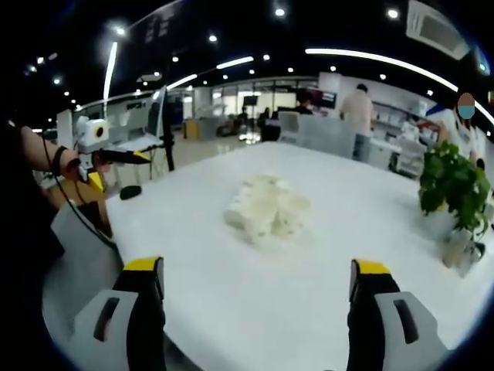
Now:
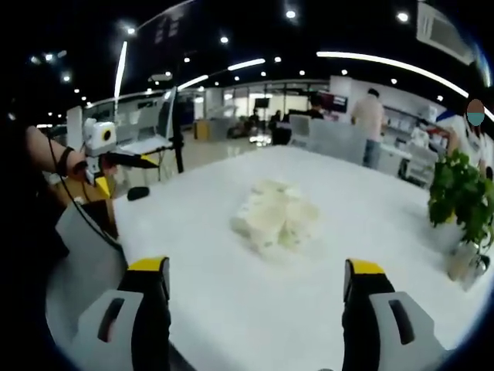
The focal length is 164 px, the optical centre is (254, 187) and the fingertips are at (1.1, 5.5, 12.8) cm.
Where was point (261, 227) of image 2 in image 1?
[254, 218]
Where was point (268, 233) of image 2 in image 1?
[261, 223]
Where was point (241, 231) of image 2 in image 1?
[234, 223]
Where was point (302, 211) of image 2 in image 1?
[294, 202]
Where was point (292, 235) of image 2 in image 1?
[284, 224]
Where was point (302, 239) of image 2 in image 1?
[295, 228]
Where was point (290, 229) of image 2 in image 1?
[283, 218]
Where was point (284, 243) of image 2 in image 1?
[277, 232]
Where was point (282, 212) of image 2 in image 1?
[273, 203]
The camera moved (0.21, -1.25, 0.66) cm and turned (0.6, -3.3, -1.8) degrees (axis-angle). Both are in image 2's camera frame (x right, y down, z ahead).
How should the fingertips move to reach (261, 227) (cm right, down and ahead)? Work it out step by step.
In image 1: (254, 218)
Lens distortion: small
Without the rotation = (254, 218) rotated by (-0.6, 3.3, 1.8) degrees = (262, 220)
Parallax in y = 220 - 227 = -7 px, too small to triangulate
Estimated depth: about 28.6 cm
Right of the camera = (x - centre x) * depth / focal length = (261 - 254) * 28.6 / 164 = 1.2 cm
Down from the camera = (y - centre y) * depth / focal length = (227 - 187) * 28.6 / 164 = 7.0 cm
Offset = (right, down, depth) - fingertips = (1.2, 7.0, 28.6) - (1.1, 5.5, 12.8) = (0.1, 1.5, 15.8) cm
Between the fingers? no
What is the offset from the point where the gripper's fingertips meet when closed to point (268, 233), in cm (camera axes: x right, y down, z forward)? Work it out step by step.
In image 1: (261, 223)
Lens distortion: small
Without the rotation = (261, 223) rotated by (-0.6, 3.3, 1.8) degrees = (269, 225)
Parallax in y = 225 - 233 = -8 px, too small to triangulate
Estimated depth: about 28.7 cm
Right of the camera = (x - centre x) * depth / focal length = (268 - 254) * 28.7 / 164 = 2.5 cm
Down from the camera = (y - centre y) * depth / focal length = (233 - 187) * 28.7 / 164 = 8.1 cm
Offset = (right, down, depth) - fingertips = (2.5, 8.1, 28.7) - (1.1, 5.5, 12.8) = (1.4, 2.6, 15.9) cm
Between the fingers? no
